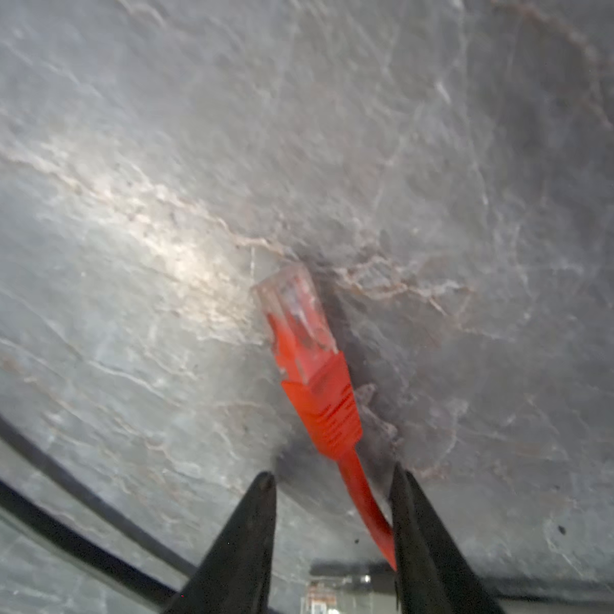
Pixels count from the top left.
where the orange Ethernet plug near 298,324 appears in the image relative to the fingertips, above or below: Above
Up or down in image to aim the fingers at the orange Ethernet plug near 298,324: Up
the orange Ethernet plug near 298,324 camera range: 3.0 inches
